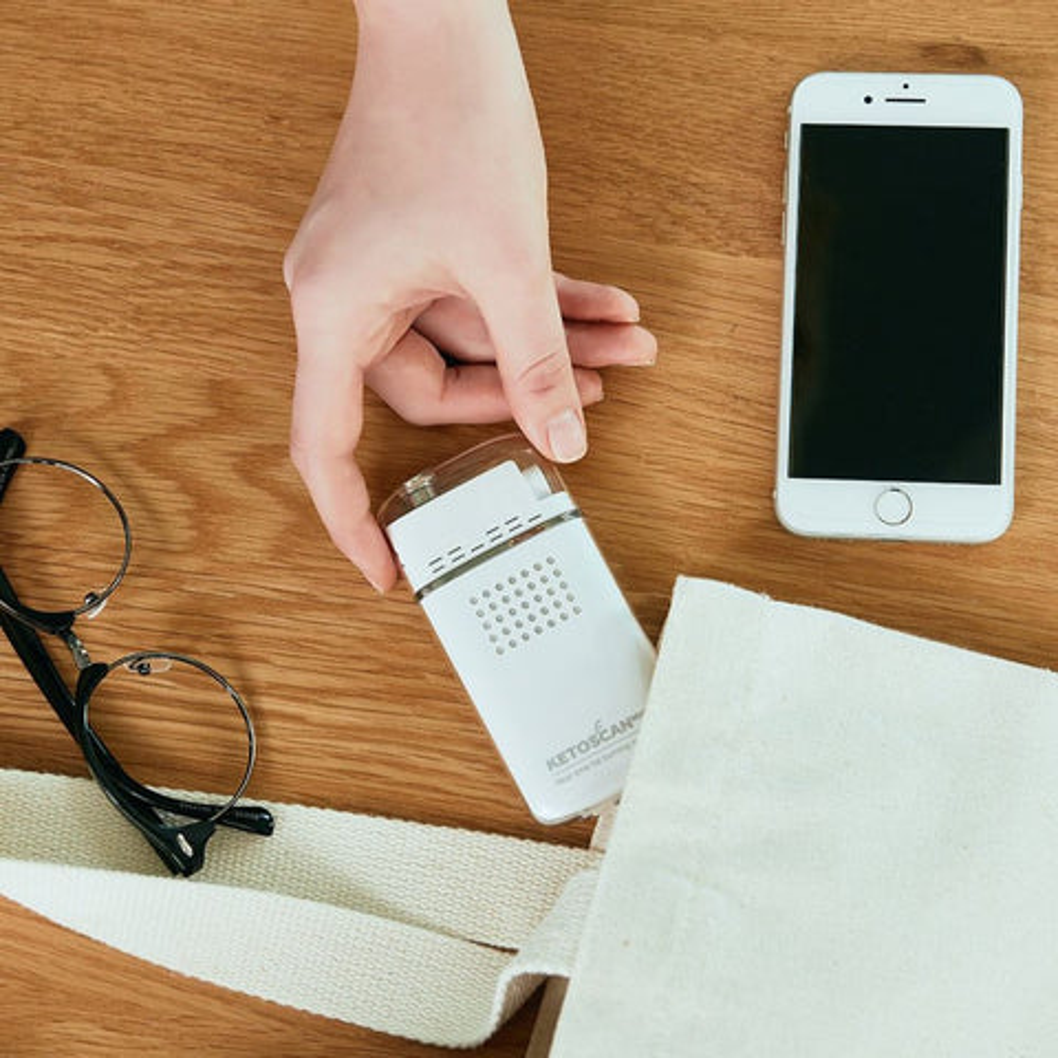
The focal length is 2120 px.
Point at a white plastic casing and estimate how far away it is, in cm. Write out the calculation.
Location: (532, 631)
Edge pixels: (466, 481), (602, 803)
Size in pixels = √((602 - 466)² + (803 - 481)²) = 350 px
Physical size ≈ 10.0 cm
Depth = focal length × physical size / size in pixels = 2120 × 10.0 / 350 = 60.6 cm
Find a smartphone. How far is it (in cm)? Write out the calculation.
Location: (900, 307)
Edge pixels: (891, 536), (904, 78)
Size in pixels = √((904 - 891)² + (536 - 78)²) = 458 px
Physical size ≈ 13.6 cm
Depth = focal length × physical size / size in pixels = 2120 × 13.6 / 458 = 63.0 cm
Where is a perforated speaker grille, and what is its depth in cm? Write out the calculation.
Location: (525, 605)
Edge pixels: (481, 624), (569, 585)
Size in pixels = √((569 - 481)² + (624 - 585)²) = 96 px
Physical size ≈ 2.8 cm
Depth = focal length × physical size / size in pixels = 2120 × 2.8 / 96 = 61.8 cm
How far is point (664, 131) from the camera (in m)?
0.644
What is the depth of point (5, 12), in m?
0.659
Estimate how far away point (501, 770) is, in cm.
61.7
